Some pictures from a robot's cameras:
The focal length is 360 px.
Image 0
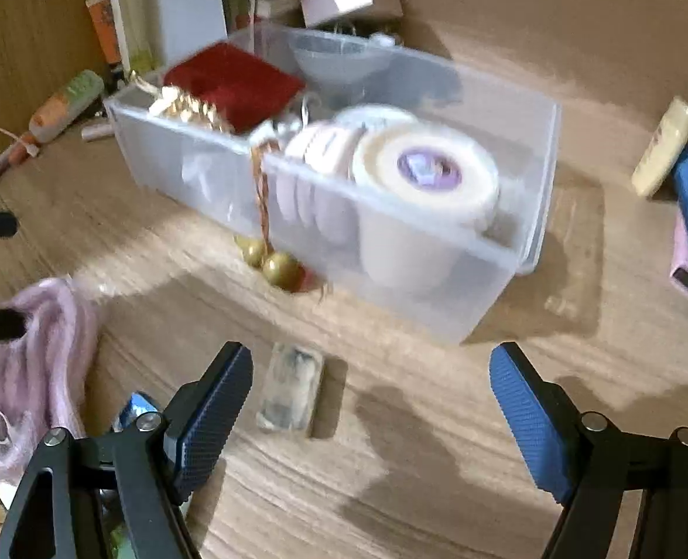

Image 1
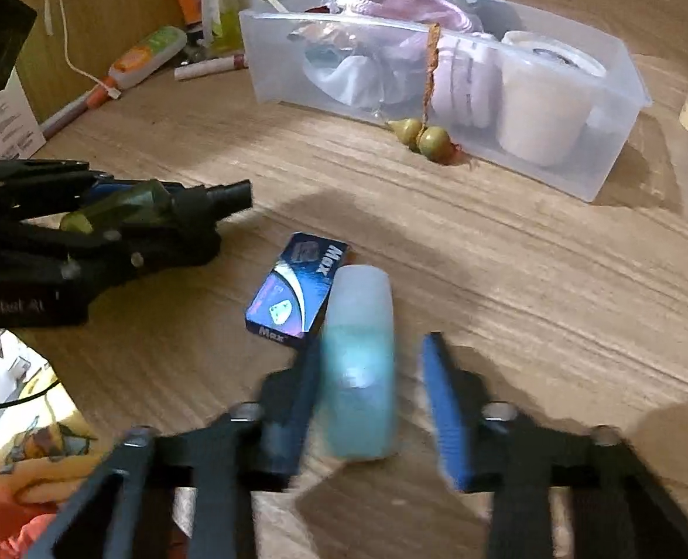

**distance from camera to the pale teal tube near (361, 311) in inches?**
5 in

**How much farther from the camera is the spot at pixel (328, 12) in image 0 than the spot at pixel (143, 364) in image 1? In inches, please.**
5 in

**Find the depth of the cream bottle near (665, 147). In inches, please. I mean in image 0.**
8 in

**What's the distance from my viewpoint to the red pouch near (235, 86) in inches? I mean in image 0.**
8 in

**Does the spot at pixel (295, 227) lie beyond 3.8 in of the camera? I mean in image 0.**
yes

